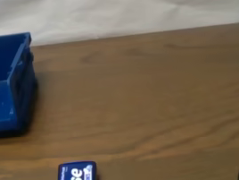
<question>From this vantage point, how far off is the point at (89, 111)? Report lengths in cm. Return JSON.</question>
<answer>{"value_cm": 41.1}</answer>
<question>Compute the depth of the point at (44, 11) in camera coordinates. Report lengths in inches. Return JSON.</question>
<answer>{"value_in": 22.4}</answer>
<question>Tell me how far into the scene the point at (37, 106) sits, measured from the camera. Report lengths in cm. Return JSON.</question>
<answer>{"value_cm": 42.8}</answer>
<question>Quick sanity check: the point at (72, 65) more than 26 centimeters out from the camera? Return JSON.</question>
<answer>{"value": true}</answer>
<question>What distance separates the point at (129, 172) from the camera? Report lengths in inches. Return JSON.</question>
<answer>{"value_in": 12.5}</answer>
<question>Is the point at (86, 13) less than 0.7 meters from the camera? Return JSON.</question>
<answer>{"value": true}</answer>
